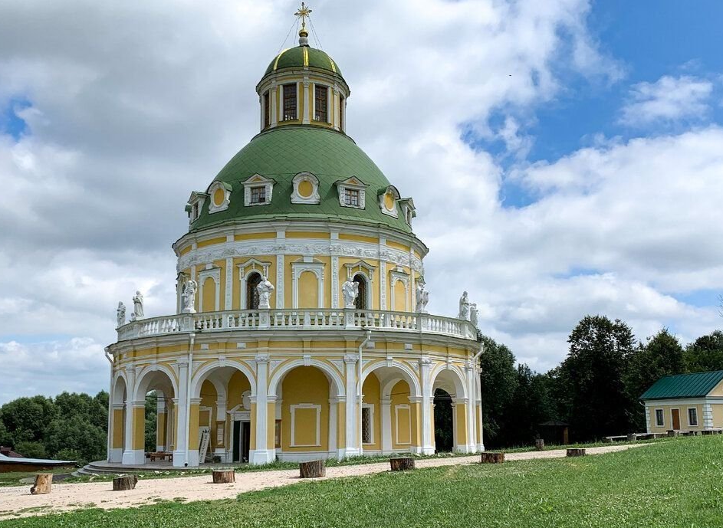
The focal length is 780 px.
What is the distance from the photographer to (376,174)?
38.5m

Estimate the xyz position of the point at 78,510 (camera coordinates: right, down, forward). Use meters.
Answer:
(-5.70, 4.98, 15.86)

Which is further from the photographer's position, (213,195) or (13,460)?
(13,460)

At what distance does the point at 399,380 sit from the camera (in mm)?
34088

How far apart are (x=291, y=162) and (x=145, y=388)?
39.5 feet

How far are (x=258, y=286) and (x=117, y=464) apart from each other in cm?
904

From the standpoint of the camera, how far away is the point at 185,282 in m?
37.2

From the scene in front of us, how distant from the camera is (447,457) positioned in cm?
2812

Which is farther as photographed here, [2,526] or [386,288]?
[386,288]

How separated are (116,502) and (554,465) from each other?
10.4 m

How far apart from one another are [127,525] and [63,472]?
24859 millimetres

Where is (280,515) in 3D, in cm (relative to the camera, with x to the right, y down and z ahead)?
(-138, 432, 1341)

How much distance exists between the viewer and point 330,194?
35555 millimetres

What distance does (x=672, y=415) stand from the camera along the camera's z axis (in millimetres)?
48179

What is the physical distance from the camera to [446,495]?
46.0ft

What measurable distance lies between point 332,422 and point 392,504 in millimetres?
16791

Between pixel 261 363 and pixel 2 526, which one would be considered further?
pixel 261 363

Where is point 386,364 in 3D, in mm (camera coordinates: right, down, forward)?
(953, 3893, 30157)

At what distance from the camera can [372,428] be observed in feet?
109

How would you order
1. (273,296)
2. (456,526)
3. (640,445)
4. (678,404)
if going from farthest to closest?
1. (678,404)
2. (273,296)
3. (640,445)
4. (456,526)

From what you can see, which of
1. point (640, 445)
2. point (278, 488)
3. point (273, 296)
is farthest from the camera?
point (273, 296)

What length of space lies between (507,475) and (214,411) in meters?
19.2

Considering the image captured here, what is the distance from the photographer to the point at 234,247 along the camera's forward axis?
34893mm
